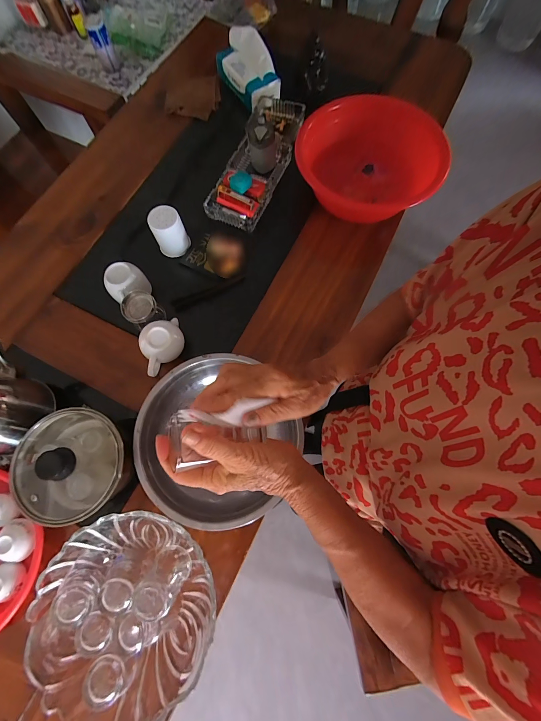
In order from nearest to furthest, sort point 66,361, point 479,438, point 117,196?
point 479,438 → point 66,361 → point 117,196

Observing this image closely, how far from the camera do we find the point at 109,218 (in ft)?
2.13

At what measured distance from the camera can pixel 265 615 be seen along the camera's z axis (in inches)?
40.68

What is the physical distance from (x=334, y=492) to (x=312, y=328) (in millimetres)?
350

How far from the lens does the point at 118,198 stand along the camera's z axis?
67.7 centimetres

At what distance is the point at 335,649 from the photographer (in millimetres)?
999

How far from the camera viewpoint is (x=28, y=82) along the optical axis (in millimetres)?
878

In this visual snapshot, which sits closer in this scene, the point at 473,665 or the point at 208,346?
the point at 473,665

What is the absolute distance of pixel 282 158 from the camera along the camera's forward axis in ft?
2.27

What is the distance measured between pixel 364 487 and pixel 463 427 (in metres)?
0.17

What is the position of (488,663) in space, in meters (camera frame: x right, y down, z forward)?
(0.146, 0.204, 0.196)

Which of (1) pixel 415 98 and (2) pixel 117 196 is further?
(1) pixel 415 98

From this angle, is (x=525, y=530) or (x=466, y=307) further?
(x=466, y=307)

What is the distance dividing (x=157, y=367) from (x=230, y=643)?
105.9 centimetres

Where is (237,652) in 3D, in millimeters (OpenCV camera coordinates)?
(-114, 998, 994)

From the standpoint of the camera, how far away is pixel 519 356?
0.19m

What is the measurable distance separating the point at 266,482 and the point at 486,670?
0.19 meters

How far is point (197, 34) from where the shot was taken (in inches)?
30.68

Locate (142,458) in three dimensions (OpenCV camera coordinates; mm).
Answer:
(-201, 154, 457)

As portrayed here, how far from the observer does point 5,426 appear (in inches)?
17.92

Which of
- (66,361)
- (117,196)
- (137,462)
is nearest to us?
(137,462)

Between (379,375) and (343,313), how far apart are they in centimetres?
28.5

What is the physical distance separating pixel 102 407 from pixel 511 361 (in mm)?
685
